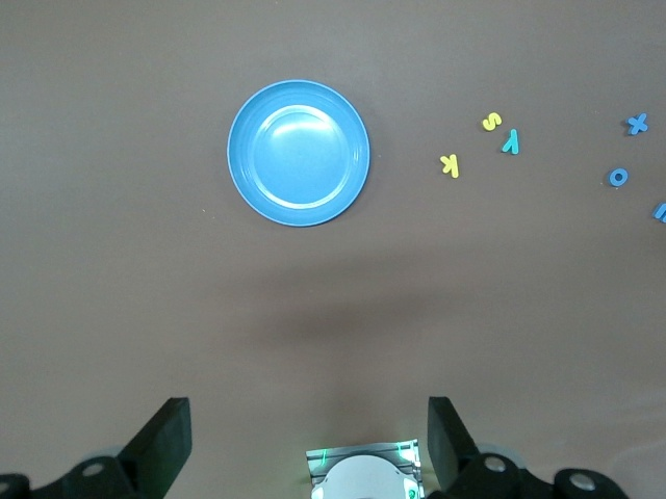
Where in the image do you see the blue plate, and how far from the camera (in cm)? -> <299, 153>, 57.2 centimeters
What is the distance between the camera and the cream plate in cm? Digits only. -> cream plate not visible
